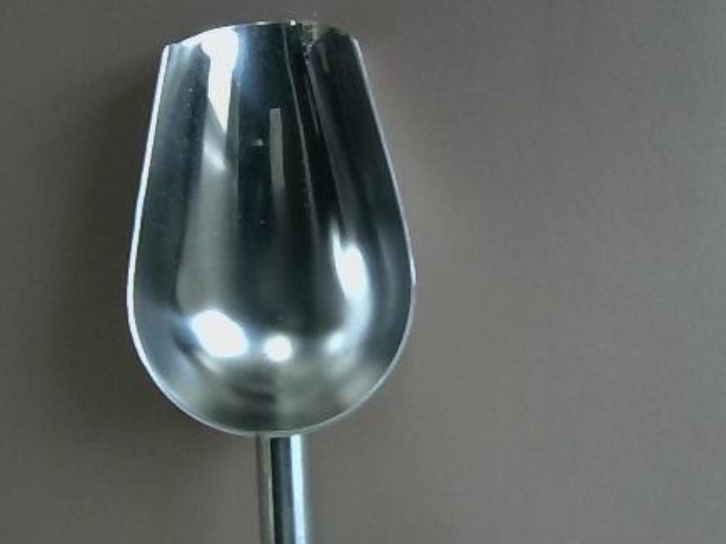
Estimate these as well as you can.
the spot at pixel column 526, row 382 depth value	11.7 in
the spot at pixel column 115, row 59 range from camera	11.5 in
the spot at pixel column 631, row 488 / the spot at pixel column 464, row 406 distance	2.8 in
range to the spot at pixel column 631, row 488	11.8 in
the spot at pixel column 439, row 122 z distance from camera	11.3 in
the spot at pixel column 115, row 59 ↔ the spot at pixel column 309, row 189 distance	3.8 in
